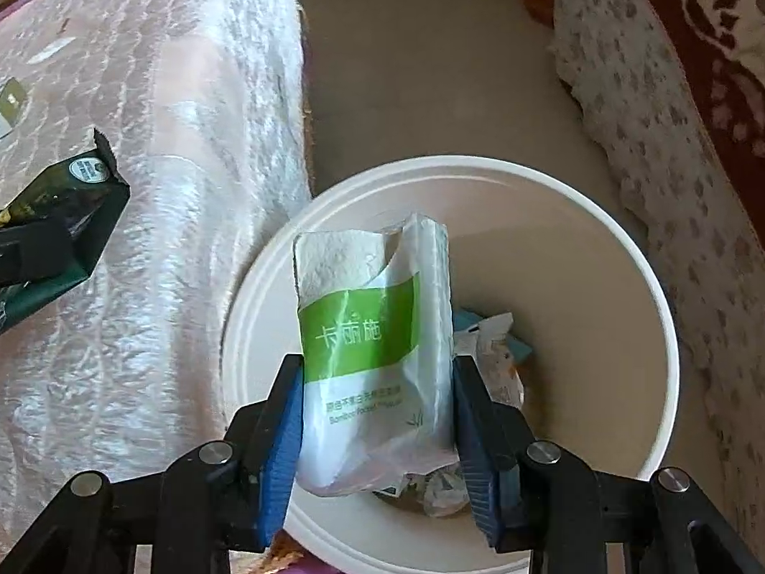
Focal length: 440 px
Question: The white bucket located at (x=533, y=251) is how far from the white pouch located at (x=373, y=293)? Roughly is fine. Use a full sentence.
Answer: Going straight from the white pouch located at (x=373, y=293) to the white bucket located at (x=533, y=251) covers 9 inches.

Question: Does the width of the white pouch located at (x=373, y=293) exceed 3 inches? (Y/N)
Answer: N

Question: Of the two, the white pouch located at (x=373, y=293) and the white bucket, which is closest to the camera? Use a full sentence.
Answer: For the white pouch located at (x=373, y=293) versus the white bucket, closer to the camera is the white pouch.

